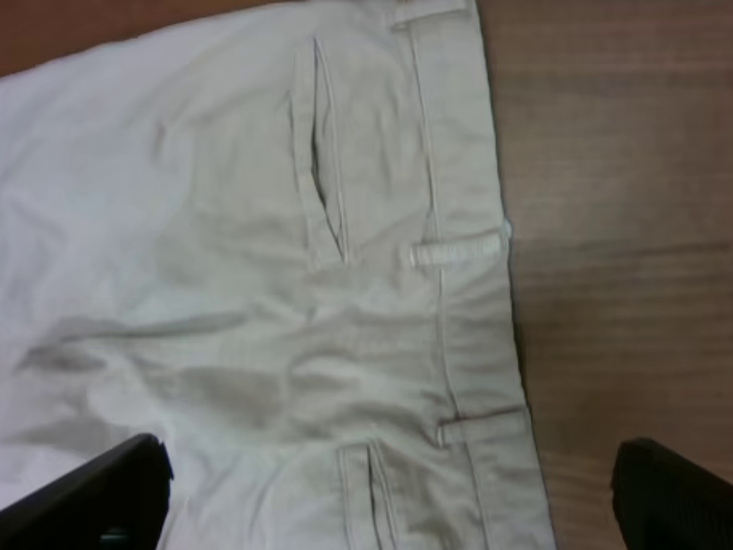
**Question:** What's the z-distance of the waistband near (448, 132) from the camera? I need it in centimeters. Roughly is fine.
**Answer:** 31 centimeters

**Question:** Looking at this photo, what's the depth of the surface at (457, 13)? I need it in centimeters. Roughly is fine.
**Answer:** 31 centimeters

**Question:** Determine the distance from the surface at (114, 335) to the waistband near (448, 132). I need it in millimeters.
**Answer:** 274 millimeters

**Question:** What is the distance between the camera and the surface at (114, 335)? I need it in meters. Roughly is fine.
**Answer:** 0.38 meters

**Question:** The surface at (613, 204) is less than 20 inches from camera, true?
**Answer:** yes

